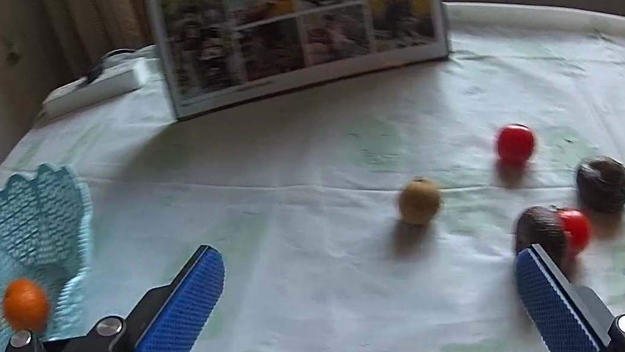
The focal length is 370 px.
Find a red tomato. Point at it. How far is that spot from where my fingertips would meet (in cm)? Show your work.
Where the fingertips would meet: pixel (365, 242), depth ≈ 13.1 cm
Red tomato: pixel (513, 142), depth ≈ 23.2 cm
Forward = object depth − fingertip depth = 23.2 − 13.1 = 10.1 cm
Right of the fingertips ≈ 10.0 cm
Down from the fingertips ≈ -3.8 cm
Straight-line distance = √(forward² + right² + down²) = √(10.1² + 10.0² + (-3.8)²) = 14.7 cm
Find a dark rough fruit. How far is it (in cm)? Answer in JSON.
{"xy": [602, 179], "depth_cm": 19.3}
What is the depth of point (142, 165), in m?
0.284
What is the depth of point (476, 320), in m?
0.159
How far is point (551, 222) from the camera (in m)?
0.158
